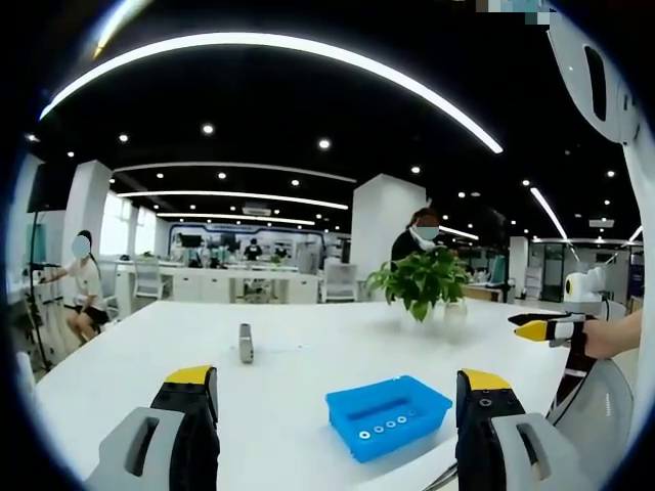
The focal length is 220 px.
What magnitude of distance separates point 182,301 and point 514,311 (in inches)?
128.28

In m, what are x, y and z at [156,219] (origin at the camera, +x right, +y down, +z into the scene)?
(-5.470, -1.415, 4.597)

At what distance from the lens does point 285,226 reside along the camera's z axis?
5.235 metres

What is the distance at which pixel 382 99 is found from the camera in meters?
1.770

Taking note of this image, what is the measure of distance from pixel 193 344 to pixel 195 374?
548 mm

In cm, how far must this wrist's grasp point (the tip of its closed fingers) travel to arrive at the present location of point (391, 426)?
25.4

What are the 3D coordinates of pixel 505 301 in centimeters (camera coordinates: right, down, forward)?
(148.3, 30.9, 150.4)

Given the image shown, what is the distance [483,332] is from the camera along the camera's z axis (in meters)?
0.708

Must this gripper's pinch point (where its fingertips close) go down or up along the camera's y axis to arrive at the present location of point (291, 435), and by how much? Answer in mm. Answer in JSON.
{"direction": "down", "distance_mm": 187}

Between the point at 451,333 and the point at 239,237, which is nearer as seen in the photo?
the point at 451,333

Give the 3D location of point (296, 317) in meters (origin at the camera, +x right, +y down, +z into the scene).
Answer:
(-0.185, 0.218, 0.895)

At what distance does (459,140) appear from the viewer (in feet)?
7.067

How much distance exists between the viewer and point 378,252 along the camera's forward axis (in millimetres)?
3246

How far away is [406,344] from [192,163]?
13.784ft

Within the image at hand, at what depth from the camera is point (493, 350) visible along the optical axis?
531 millimetres

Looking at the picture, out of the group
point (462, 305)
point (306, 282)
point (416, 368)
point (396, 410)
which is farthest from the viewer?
point (306, 282)

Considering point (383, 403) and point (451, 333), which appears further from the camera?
point (451, 333)

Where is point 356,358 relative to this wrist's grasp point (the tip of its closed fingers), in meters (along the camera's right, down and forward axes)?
(0.042, 0.185, 0.422)

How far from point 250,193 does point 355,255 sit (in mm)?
2874

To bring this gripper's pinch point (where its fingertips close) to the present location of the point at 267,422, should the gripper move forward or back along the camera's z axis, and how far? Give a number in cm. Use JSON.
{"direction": "forward", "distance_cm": 14.2}

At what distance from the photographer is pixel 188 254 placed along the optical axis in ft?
14.782

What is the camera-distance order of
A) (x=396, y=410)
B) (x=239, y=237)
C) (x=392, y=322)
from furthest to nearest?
(x=239, y=237) → (x=392, y=322) → (x=396, y=410)

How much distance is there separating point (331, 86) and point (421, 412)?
2503 mm

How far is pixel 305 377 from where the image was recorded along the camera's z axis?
419 mm

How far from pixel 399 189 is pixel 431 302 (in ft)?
9.950

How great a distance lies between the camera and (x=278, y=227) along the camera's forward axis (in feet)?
17.172

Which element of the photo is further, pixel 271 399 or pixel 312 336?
pixel 312 336
